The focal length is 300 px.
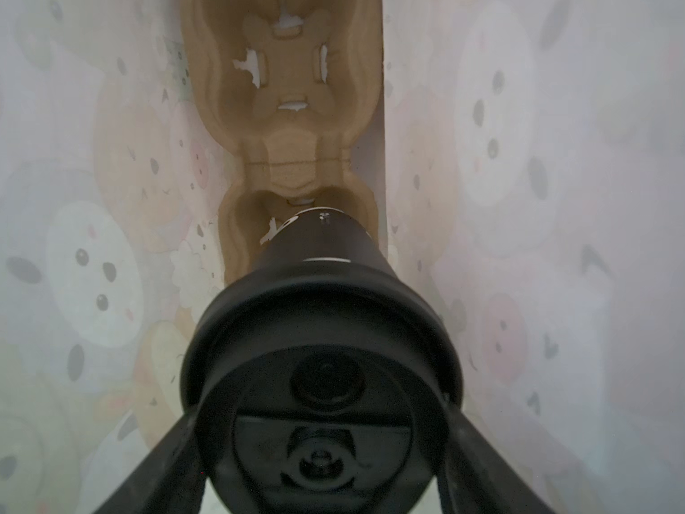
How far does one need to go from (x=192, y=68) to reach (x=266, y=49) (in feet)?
0.130

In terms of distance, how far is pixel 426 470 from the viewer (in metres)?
0.077

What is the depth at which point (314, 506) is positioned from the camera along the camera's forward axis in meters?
0.079

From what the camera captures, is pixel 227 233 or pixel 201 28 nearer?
pixel 201 28

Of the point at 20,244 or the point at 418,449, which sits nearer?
the point at 418,449

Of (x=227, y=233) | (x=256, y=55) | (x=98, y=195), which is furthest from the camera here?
(x=227, y=233)

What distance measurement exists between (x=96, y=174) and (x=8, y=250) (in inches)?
1.70

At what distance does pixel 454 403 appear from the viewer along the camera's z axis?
0.078 m

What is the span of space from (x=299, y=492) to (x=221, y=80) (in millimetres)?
163

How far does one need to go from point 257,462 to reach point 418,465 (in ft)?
0.125

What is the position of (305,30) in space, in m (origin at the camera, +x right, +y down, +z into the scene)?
(-0.020, -0.111, 0.154)

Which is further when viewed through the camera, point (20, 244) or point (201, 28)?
point (201, 28)

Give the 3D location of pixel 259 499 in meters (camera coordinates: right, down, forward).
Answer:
(-0.021, 0.056, 0.075)

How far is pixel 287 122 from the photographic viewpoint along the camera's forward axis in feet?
0.527

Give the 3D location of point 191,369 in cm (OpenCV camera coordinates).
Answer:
(-3.6, 2.5, 7.0)

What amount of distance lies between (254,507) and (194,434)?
2.4 cm

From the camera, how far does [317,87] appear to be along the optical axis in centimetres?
16.2

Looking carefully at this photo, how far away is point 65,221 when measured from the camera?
0.119m

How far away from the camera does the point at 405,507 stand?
0.266ft

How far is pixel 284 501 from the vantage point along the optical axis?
0.076 metres

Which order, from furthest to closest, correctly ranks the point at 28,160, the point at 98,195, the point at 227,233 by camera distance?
the point at 227,233
the point at 98,195
the point at 28,160

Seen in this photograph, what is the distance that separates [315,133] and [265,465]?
5.49 inches

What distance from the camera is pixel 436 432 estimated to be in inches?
2.87
